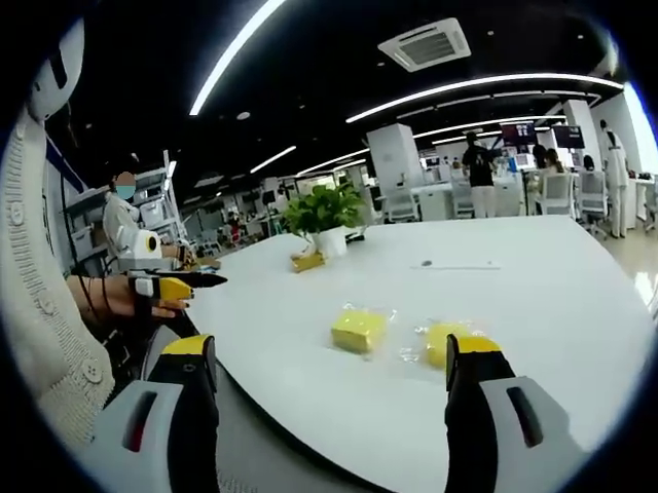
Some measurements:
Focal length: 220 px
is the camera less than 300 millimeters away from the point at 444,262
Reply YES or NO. NO
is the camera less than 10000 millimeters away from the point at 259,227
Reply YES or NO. YES
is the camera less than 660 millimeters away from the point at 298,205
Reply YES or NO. NO
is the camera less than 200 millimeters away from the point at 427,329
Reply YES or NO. NO
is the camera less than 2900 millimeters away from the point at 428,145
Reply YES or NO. NO
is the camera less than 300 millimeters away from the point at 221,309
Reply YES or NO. NO
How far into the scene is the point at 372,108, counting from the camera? 3729 millimeters
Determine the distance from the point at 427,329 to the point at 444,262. 324 millimeters
